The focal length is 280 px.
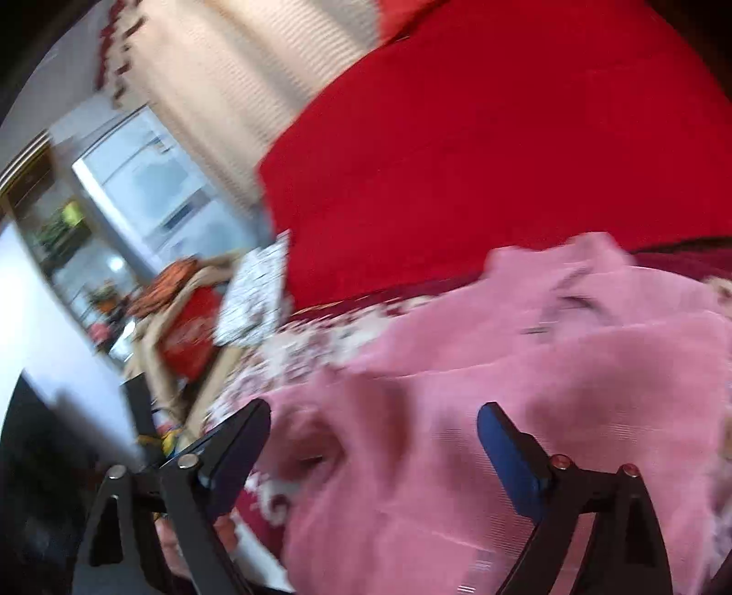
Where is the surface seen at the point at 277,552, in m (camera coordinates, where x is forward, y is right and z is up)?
(0.222, -0.104, -0.256)

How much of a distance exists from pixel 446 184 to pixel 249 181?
1.05 metres

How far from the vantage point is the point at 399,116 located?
1.405 ft

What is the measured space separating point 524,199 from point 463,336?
238 mm

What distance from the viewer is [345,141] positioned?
53.5cm

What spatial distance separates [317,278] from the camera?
0.70 m

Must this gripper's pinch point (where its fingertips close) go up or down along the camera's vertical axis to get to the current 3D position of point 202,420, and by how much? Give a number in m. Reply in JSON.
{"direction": "down", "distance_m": 0.262}

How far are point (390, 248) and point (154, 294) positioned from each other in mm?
731

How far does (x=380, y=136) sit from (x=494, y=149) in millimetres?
241

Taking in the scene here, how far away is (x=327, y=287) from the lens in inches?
26.88

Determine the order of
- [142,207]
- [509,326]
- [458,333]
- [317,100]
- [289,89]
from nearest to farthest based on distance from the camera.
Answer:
[509,326] → [458,333] → [317,100] → [289,89] → [142,207]

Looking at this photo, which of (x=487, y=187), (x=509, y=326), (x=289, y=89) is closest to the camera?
(x=509, y=326)

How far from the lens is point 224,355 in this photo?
0.81m

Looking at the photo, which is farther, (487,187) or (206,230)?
(206,230)

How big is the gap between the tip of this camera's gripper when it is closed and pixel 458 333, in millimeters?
171

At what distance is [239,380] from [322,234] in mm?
421

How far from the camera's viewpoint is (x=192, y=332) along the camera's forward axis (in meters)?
0.77

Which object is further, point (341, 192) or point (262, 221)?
point (262, 221)

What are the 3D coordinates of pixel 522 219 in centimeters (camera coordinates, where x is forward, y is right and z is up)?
(34.2, 21.9, 14.9)

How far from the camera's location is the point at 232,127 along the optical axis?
0.86 meters

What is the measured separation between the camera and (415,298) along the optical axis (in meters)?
0.42

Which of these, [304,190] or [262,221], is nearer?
[304,190]

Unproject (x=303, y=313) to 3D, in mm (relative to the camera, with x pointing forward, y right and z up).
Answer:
(692, -169, 23)

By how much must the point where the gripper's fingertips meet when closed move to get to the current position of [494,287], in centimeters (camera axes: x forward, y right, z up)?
(14.7, 13.0, 7.3)

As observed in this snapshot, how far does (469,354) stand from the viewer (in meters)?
0.25

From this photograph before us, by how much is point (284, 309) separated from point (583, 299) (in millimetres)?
744

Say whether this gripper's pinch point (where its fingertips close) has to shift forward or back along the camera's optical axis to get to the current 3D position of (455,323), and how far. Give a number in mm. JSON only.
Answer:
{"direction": "forward", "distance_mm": 153}
